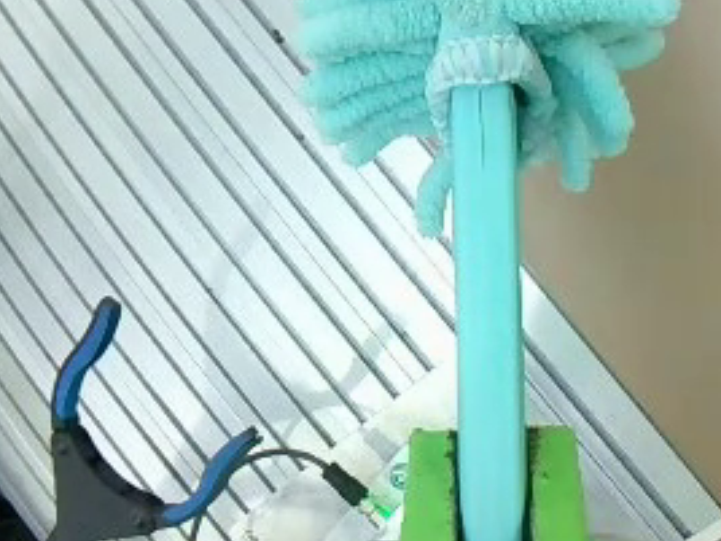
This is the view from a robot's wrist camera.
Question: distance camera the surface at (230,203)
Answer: About 61.6 centimetres.

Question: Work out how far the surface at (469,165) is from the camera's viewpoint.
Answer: About 13.0 centimetres.

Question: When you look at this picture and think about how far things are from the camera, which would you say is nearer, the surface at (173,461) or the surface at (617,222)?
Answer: The surface at (617,222).

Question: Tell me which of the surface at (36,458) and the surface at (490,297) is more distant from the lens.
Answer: The surface at (36,458).

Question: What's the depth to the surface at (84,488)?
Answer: About 53.7 centimetres.

